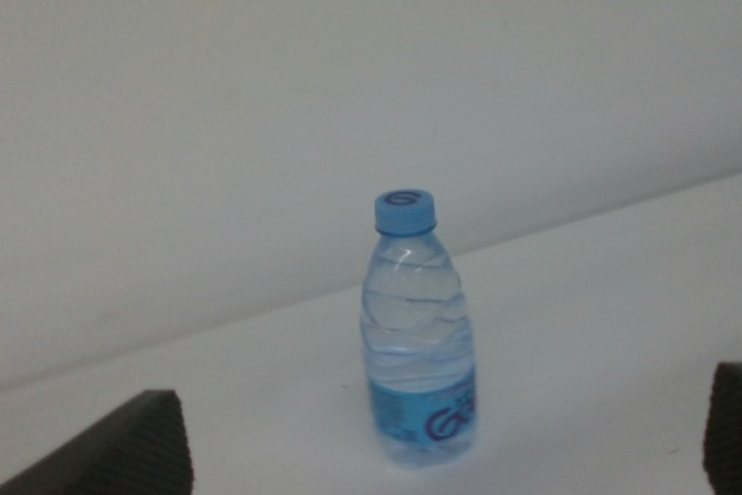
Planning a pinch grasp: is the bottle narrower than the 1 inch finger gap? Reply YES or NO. NO
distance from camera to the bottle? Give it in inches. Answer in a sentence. The image puts the bottle at a depth of 13.7 inches.
